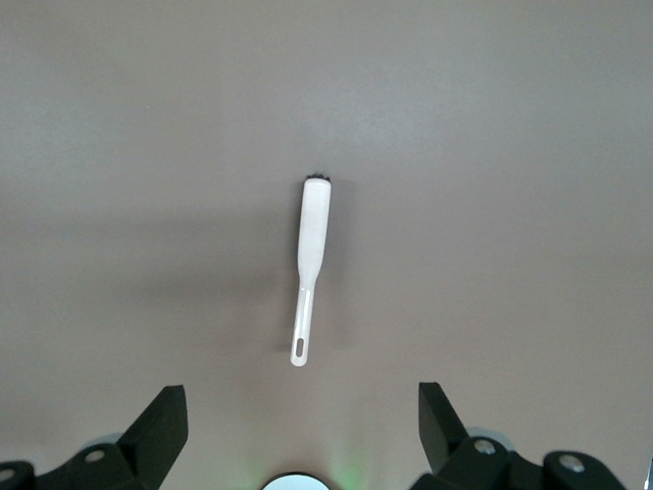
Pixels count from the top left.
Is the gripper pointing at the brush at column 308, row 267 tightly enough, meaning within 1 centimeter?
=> No
